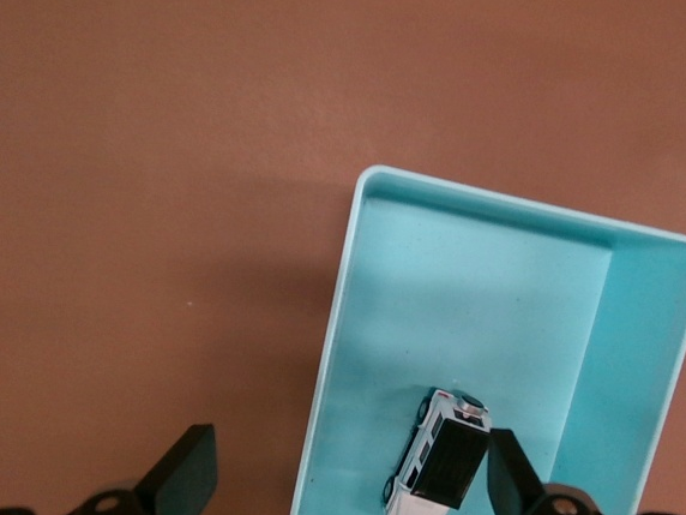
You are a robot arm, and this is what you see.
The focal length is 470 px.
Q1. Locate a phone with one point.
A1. No phone in this image.

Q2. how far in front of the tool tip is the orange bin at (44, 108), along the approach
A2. Not in frame.

Q3. Can you see the white jeep toy? Reply YES or NO.
A3. YES.

Q4. Find the cyan bin and give the pixel.
A4. (480, 293)

